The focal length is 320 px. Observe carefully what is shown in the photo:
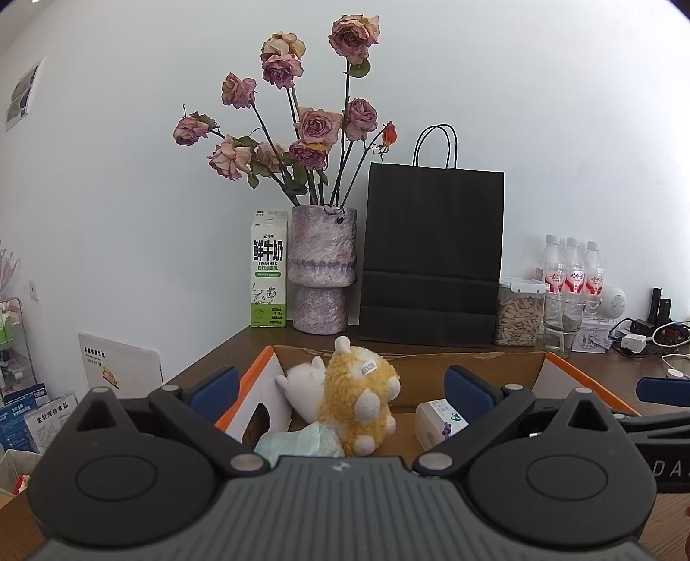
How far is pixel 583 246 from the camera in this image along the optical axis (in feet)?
1.953

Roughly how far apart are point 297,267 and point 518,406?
0.541 m

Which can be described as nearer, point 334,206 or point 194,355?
point 334,206

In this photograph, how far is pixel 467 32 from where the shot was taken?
1.848ft

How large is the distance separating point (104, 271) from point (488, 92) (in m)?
1.179

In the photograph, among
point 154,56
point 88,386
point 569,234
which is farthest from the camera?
point 88,386

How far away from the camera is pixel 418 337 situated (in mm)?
580

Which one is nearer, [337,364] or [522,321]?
[337,364]

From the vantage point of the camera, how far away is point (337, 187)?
0.554 meters

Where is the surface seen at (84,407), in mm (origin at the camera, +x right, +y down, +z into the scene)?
(-76, 35, 67)

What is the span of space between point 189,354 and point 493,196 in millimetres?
821

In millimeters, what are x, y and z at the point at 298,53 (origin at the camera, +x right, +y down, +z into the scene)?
(-77, -410, 450)

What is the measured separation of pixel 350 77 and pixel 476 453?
30.33 inches

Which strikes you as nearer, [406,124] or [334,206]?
[334,206]

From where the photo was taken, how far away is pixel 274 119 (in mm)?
670

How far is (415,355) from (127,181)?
2.978ft

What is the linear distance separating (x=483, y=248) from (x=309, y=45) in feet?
2.062

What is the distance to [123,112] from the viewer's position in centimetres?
72.2

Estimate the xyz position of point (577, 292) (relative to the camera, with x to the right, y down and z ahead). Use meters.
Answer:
(0.520, 0.008, 0.577)

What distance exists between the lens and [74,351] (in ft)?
2.943

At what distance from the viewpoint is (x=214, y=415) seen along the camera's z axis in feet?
0.364

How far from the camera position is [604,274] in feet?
1.976

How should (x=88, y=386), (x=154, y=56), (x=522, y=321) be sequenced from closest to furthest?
(x=522, y=321), (x=154, y=56), (x=88, y=386)
